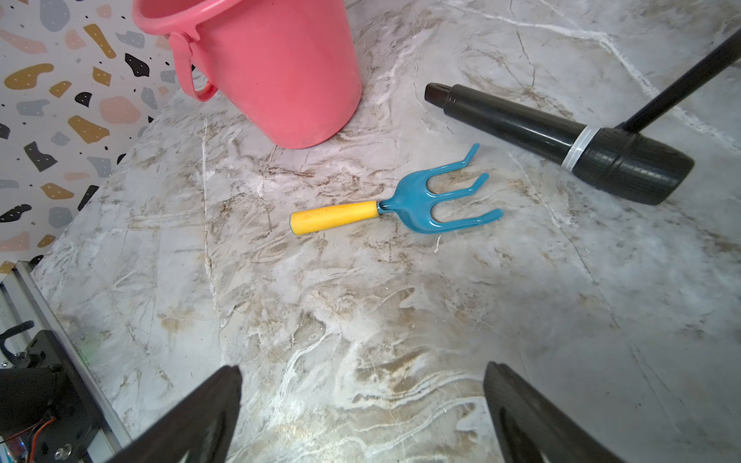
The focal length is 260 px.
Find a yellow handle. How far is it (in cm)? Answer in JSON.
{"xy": [325, 217], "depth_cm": 28.6}
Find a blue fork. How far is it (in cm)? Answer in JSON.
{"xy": [413, 200], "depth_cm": 27.2}
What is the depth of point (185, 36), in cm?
20.8
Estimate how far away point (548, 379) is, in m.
0.192
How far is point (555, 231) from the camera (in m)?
0.229
